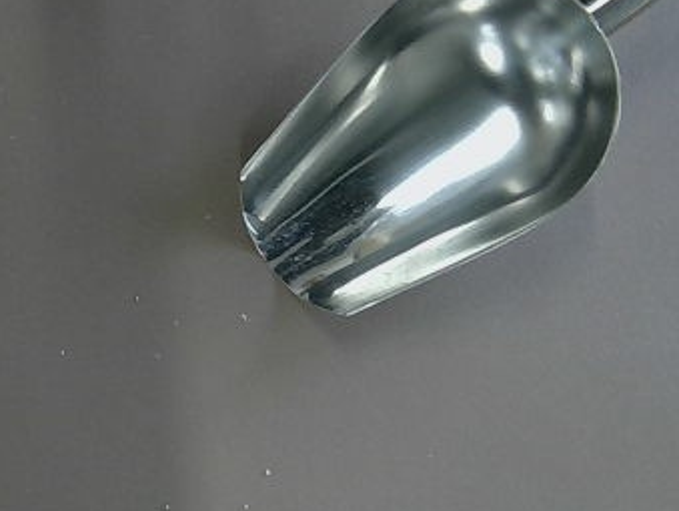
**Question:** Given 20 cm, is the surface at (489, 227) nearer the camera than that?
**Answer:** no

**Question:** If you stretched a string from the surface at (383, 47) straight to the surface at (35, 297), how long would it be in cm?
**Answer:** approximately 16.9 cm

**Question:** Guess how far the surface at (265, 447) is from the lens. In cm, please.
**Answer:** approximately 36.9 cm

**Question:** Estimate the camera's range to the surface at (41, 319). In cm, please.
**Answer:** approximately 36.7 cm

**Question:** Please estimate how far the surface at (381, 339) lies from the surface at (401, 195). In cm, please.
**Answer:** approximately 6.0 cm

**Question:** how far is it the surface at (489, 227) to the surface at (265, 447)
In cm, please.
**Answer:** approximately 12.4 cm

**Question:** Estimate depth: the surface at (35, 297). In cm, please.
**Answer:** approximately 36.7 cm

